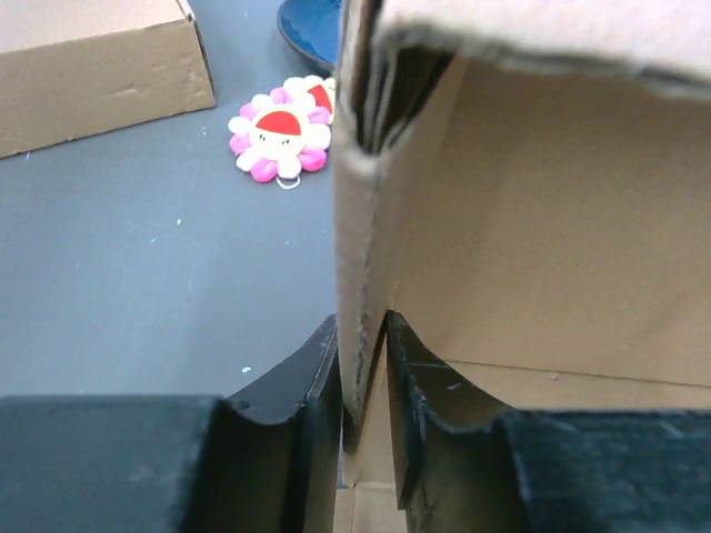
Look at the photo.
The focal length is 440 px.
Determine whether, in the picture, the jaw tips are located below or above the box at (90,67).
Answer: Below.
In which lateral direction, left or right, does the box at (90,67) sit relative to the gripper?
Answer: Left.
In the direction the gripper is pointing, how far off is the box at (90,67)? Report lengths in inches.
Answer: 7.3 in.
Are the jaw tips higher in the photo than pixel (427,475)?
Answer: Yes.
